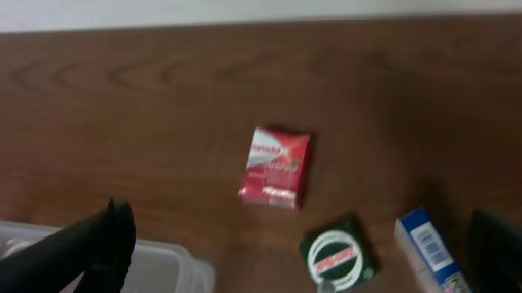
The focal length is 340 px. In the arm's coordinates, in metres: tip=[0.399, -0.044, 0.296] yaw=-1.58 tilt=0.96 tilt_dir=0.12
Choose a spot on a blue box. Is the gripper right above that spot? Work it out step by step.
Blue box: at (439, 273)
Where the gripper would land: (349, 280)
Gap right in the picture ~ 0.074 m
Gap up in the picture ~ 0.001 m
Picture right, in the arm's axes = (cos(yaw), sin(yaw)) = (cos(-1.58), sin(-1.58)) = (-0.009, -1.000)
Picture up, in the arm's axes = (-sin(yaw), cos(yaw)) = (1.000, -0.009)
Move = gap right * picture right + gap up * picture up = 0.074 * (-0.009, -1.000) + 0.001 * (1.000, -0.009) = (0.000, -0.074) m
New position = tip + move = (0.399, -0.044) + (0.000, -0.074) = (0.399, -0.118) m
Distance to move = sqrt(0.000**2 + (-0.074)**2) = 0.074 m
Lined up (within 0.02 m)? 0.074 >= 0.02, so no
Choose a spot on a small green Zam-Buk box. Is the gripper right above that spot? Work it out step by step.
Small green Zam-Buk box: at (340, 265)
Where the gripper would land: (349, 280)
Gap right in the picture ~ -0.008 m
Gap up in the picture ~ 0.013 m
Picture right, in the arm's axes = (cos(yaw), sin(yaw)) = (cos(-1.58), sin(-1.58)) = (-0.009, -1.000)
Picture up, in the arm's axes = (-sin(yaw), cos(yaw)) = (1.000, -0.009)
Move = gap right * picture right + gap up * picture up = -0.008 * (-0.009, -1.000) + 0.013 * (1.000, -0.009) = (0.013, 0.008) m
New position = tip + move = (0.399, -0.044) + (0.013, 0.008) = (0.412, -0.036) m
Distance to move = sqrt(0.013**2 + 0.008**2) = 0.015 m
Lined up (within 0.02 m)? 0.015 < 0.02, so yes
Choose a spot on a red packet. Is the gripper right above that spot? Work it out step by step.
Red packet: at (272, 186)
Where the gripper would land: (349, 280)
Gap right in the picture ~ -0.081 m
Gap up in the picture ~ 0.096 m
Picture right, in the arm's axes = (cos(yaw), sin(yaw)) = (cos(-1.58), sin(-1.58)) = (-0.009, -1.000)
Picture up, in the arm's axes = (-sin(yaw), cos(yaw)) = (1.000, -0.009)
Move = gap right * picture right + gap up * picture up = -0.081 * (-0.009, -1.000) + 0.096 * (1.000, -0.009) = (0.097, 0.080) m
New position = tip + move = (0.399, -0.044) + (0.097, 0.080) = (0.496, 0.036) m
Distance to move = sqrt(0.097**2 + 0.080**2) = 0.126 m
Lined up (within 0.02 m)? 0.126 >= 0.02, so no
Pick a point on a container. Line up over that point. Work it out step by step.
Container: at (166, 273)
Where the gripper would land: (349, 280)
Gap right in the picture ~ -0.212 m
Gap up in the picture ~ 0.006 m
Picture right, in the arm's axes = (cos(yaw), sin(yaw)) = (cos(-1.58), sin(-1.58)) = (-0.009, -1.000)
Picture up, in the arm's axes = (-sin(yaw), cos(yaw)) = (1.000, -0.009)
Move = gap right * picture right + gap up * picture up = -0.212 * (-0.009, -1.000) + 0.006 * (1.000, -0.009) = (0.008, 0.212) m
New position = tip + move = (0.399, -0.044) + (0.008, 0.212) = (0.407, 0.168) m
Distance to move = sqrt(0.008**2 + 0.212**2) = 0.212 m
Lined up to begin with (within 0.02 m)? 0.212 >= 0.02, so no
